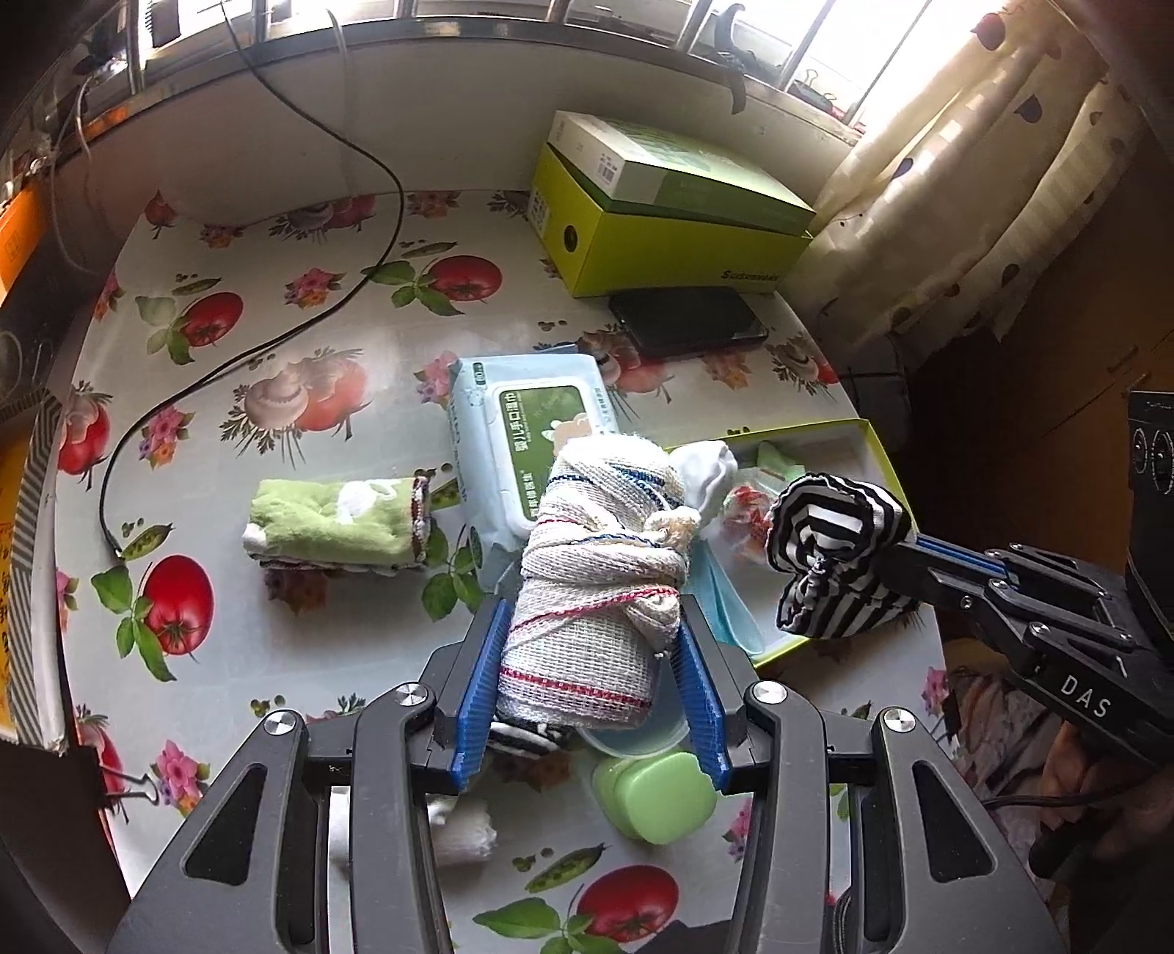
- Which is it in the photo: is the green towel near column 352, row 525 to the left or to the right of the white woven cloth near column 605, row 561?
= left
- Is the white woven cloth near column 605, row 561 over 9.3 cm wide? Yes or no?
= No
- The white woven cloth near column 605, row 561 stays put while the green towel near column 352, row 525 is moved to it. Is that move closer to the camera or farther from the camera?
= closer
